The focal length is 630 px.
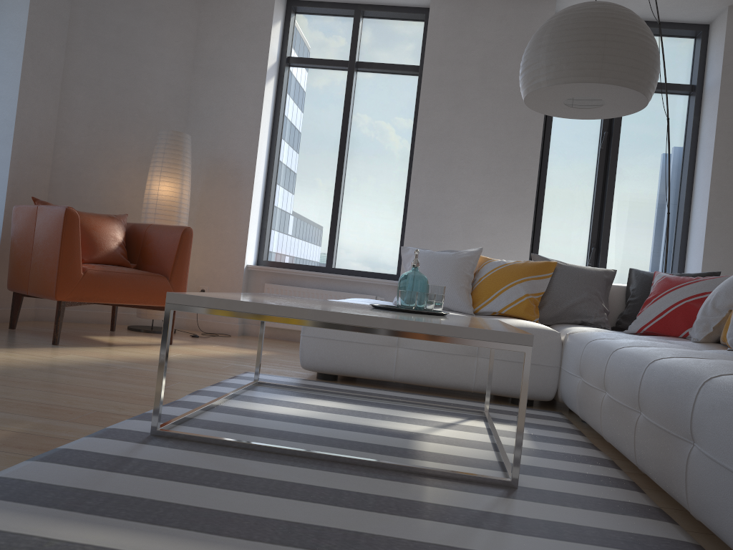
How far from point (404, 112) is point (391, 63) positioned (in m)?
0.46

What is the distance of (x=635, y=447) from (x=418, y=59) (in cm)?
444

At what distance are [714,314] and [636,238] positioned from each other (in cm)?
259

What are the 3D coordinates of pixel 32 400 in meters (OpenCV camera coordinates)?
(-1.17, 0.44, 2.23)

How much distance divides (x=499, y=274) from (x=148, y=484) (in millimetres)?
2806

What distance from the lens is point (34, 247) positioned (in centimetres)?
381

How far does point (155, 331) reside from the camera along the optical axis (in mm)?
4784

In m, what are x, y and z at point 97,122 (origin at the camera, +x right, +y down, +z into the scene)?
(-2.10, -1.19, 4.95)

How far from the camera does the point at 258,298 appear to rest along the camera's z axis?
2.23 metres

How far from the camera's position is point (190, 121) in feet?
17.7

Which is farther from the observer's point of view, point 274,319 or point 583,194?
point 583,194

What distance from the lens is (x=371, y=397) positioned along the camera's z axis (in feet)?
9.54

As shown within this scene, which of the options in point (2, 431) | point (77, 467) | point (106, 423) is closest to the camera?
point (77, 467)

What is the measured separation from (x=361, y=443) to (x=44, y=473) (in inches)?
37.7

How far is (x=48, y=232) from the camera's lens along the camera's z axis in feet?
12.0

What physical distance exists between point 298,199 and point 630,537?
461cm

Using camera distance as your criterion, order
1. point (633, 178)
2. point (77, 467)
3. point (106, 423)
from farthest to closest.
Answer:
point (633, 178) > point (106, 423) > point (77, 467)

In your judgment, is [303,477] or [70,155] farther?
[70,155]

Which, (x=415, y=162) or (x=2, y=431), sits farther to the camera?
(x=415, y=162)

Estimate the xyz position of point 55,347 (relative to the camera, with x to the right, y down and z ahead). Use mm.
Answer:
(-1726, 403, 3522)

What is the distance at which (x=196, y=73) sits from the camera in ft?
17.7

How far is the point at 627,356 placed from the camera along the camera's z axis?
7.20 feet

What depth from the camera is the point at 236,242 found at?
5.31 m
